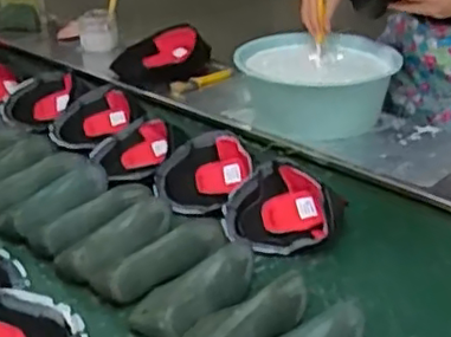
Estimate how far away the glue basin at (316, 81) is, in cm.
149.1
